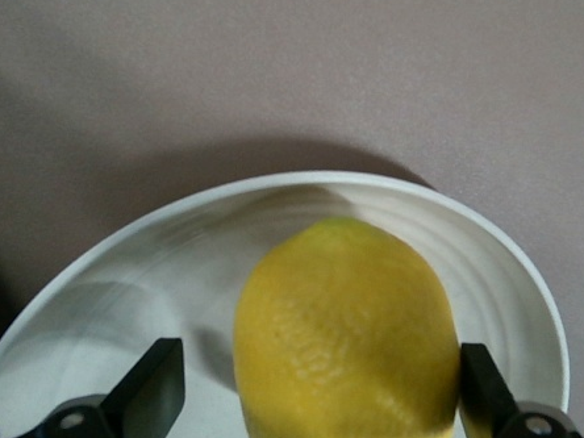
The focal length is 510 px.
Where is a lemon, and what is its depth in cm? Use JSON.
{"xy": [349, 351], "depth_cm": 12.2}
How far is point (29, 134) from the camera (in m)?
0.145
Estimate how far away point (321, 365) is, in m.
0.122
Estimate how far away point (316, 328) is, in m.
0.124
